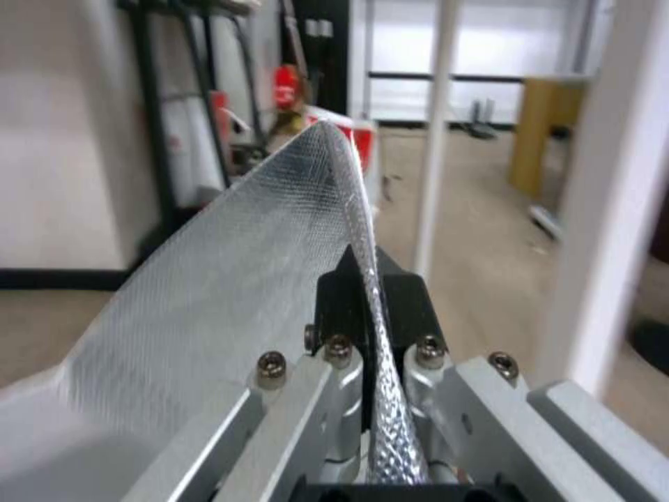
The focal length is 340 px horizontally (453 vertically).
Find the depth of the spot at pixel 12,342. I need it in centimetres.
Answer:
The depth is 79.4 centimetres.
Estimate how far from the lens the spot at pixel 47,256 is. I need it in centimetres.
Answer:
Its depth is about 94.3 centimetres.
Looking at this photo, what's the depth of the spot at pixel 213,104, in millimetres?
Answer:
It's roughly 923 millimetres from the lens.
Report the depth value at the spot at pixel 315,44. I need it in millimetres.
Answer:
2558 millimetres from the camera.
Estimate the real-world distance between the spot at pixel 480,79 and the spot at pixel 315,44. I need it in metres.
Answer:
About 1.357 metres.
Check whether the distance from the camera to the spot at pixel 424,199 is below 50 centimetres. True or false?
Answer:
False.
